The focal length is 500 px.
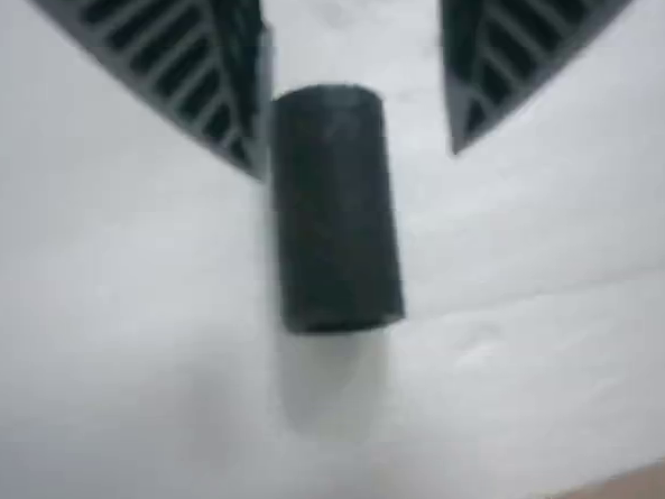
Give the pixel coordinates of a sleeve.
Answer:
[335,206]

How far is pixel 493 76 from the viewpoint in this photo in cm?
8.2

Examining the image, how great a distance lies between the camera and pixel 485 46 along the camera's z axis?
0.077 meters

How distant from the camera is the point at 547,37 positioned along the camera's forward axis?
0.230ft

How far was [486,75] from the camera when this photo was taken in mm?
82

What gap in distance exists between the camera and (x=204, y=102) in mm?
90

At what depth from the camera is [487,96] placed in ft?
0.279
